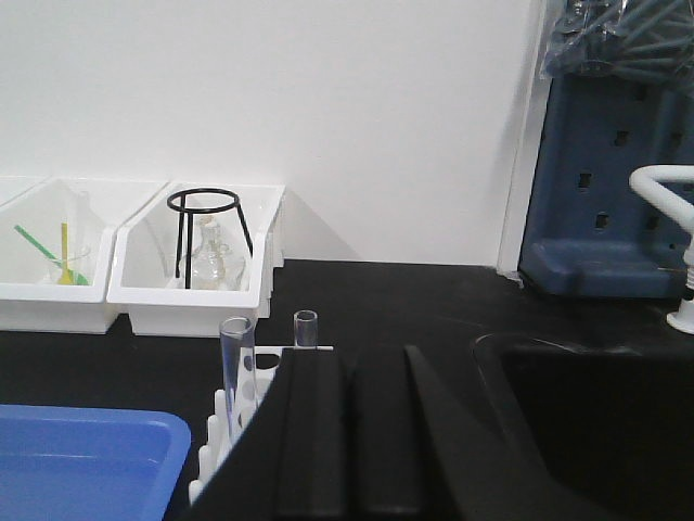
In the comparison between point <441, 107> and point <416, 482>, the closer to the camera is point <416, 482>.
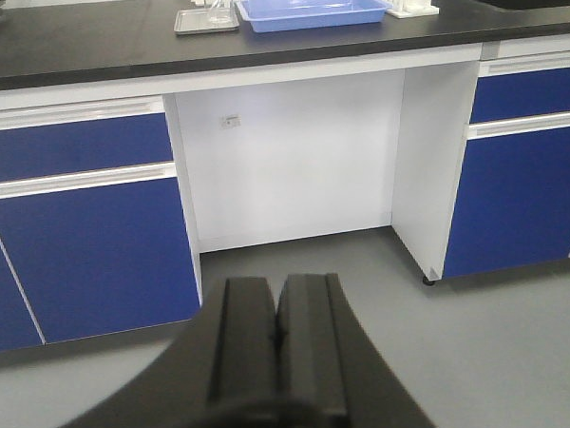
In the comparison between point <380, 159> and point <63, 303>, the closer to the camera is point <63, 303>.
